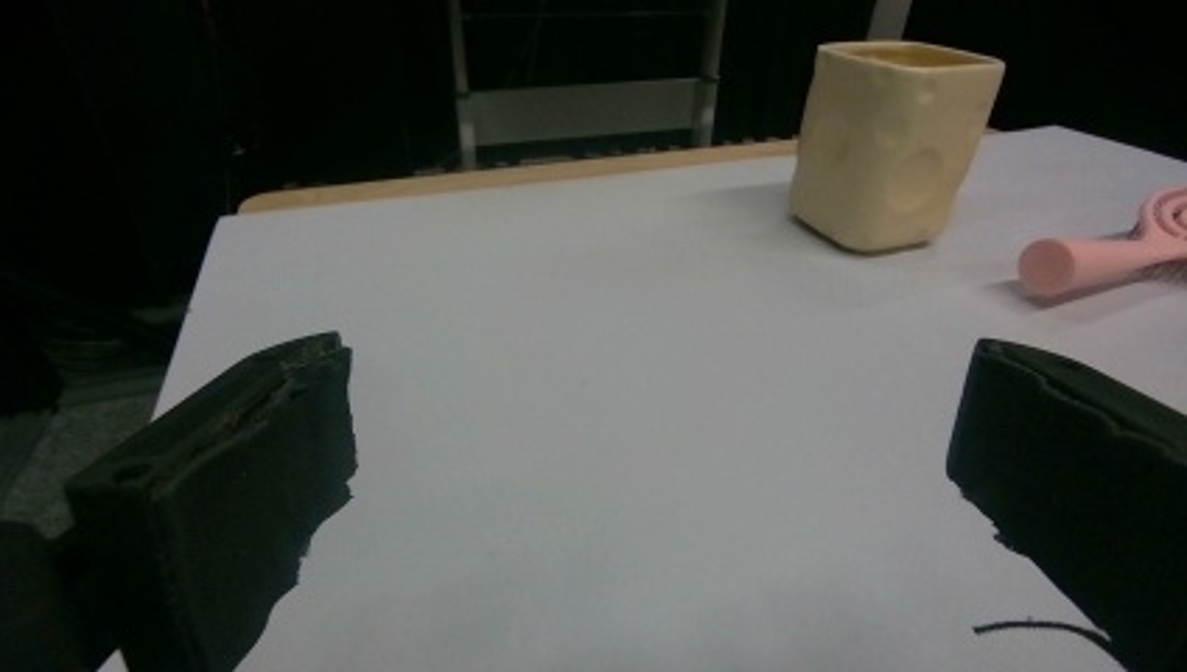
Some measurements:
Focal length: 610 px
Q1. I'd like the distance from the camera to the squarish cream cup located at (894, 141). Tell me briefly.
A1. About 334 mm.

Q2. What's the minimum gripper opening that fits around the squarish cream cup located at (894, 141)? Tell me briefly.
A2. Around 98 mm, I'd say.

